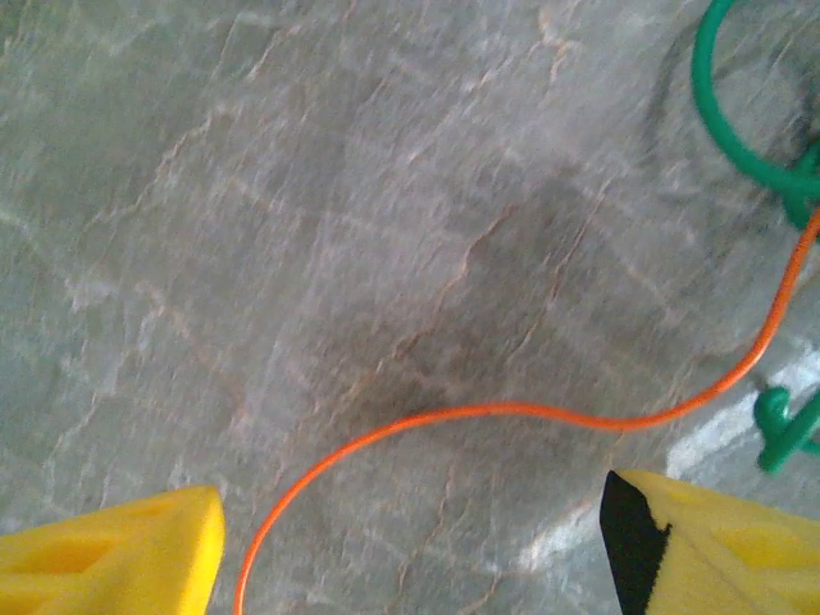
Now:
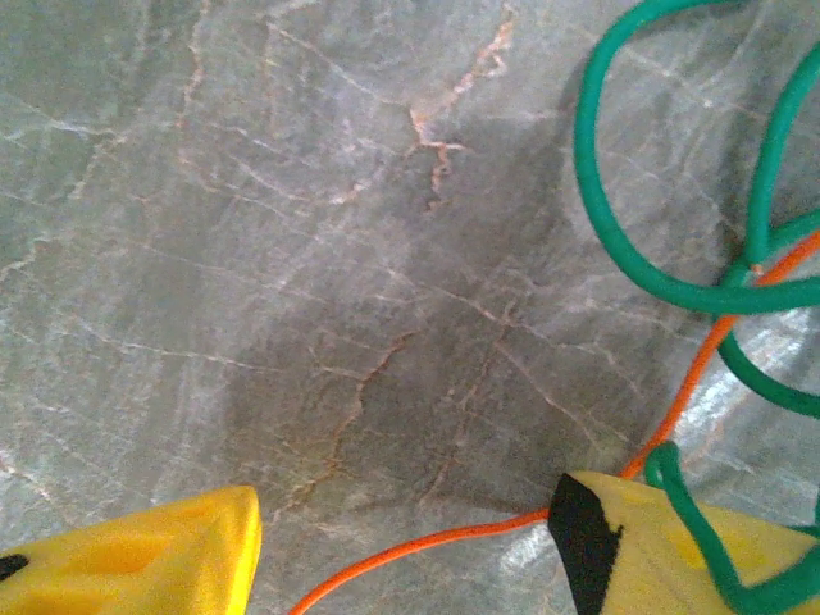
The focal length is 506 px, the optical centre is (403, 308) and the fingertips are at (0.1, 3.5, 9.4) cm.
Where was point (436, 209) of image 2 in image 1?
[550, 98]
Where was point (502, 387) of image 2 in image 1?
[593, 255]
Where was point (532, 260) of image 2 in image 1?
[629, 144]
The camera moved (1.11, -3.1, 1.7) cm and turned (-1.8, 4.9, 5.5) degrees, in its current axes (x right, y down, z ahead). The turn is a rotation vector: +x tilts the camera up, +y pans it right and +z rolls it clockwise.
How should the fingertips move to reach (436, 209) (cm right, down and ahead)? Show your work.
Match in image 1: (550, 98)
Lens distortion: small
With the camera's turn undone = (550, 98) rotated by (1.8, -4.9, -5.5) degrees = (485, 72)
Parallax in y = 72 − 209 = -137 px
Pixels from centre = 72 − 308 = -236 px
Depth = (focal length × move down − pixels from centre × move ahead) / parallax = (506 × (-3.1) − (-236) × 1.7) / (-137) = (-1568.6 − (-401.2)) / (-137) = -1167.4 / (-137) = 8.5 cm
Right of the camera = (x − centre x) × depth / focal length = (436 − 403) × 8.5 / 506 = 0.6 cm
Down from the camera = (y − centre y) × depth / focal length = (209 − 308) × 8.5 / 506 = -1.7 cm
Offset = (right, down, depth) − fingertips = (0.6, -1.7, 8.5) − (0.1, 3.5, 9.4) = (0.5, -5.2, -0.9) cm
Would closing now pinch that exact spot? no
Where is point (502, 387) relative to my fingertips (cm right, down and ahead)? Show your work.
Match in image 1: (593, 255)
Lens distortion: small
With the camera's turn undone = (593, 255) rotated by (1.8, -4.9, -5.5) degrees = (539, 225)
Parallax in y = 225 − 387 = -162 px
Pixels from centre = 225 − 308 = -83 px
Depth = (focal length × move down − pixels from centre × move ahead) / parallax = (506 × (-3.1) − (-83) × 1.7) / (-162) = (-1568.6 − (-141.1)) / (-162) = -1427.5 / (-162) = 8.8 cm
Right of the camera = (x − centre x) × depth / focal length = (502 − 403) × 8.8 / 506 = 1.7 cm
Down from the camera = (y − centre y) × depth / focal length = (387 − 308) × 8.8 / 506 = 1.4 cm
Offset = (right, down, depth) − fingertips = (1.7, 1.4, 8.8) − (0.1, 3.5, 9.4) = (1.6, -2.1, -0.6) cm
Would closing now pinch that exact spot? no
